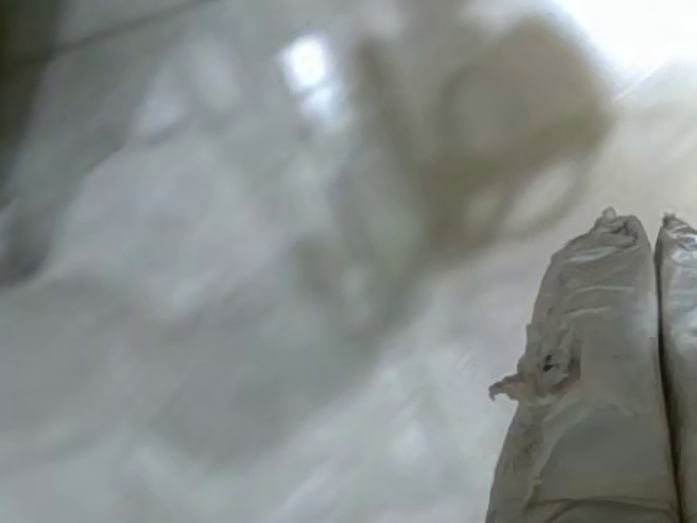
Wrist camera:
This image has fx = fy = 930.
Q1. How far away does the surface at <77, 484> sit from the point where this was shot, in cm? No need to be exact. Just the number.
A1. 86

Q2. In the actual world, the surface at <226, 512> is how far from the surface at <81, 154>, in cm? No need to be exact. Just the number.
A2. 32

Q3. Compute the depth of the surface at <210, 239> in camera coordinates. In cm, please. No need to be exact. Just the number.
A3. 78

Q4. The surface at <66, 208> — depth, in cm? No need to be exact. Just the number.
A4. 79

